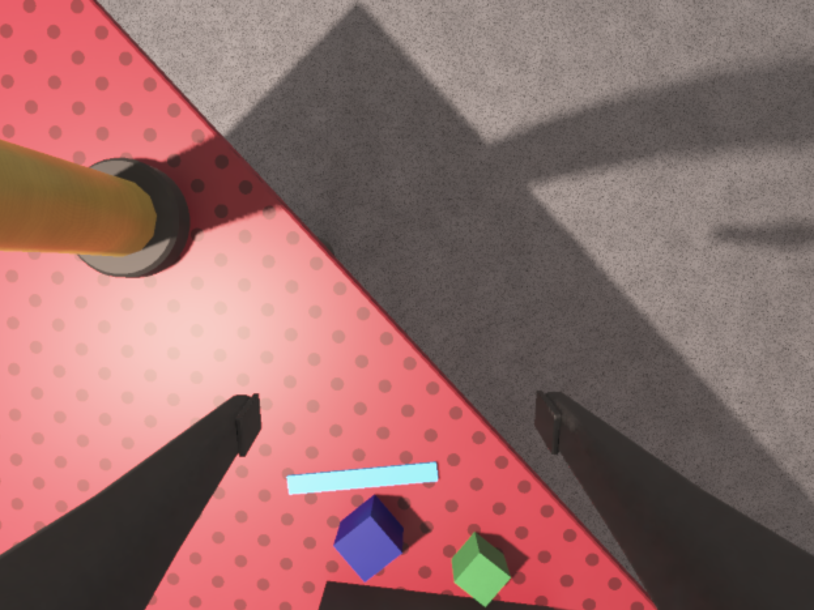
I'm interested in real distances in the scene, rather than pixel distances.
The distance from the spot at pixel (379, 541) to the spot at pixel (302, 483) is 3.1 inches.
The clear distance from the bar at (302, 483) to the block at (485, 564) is 2.1 inches.
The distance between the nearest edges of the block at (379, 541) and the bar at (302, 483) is 0.3 inches.
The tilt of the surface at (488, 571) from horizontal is 1 deg.
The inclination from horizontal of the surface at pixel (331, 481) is 0 deg.
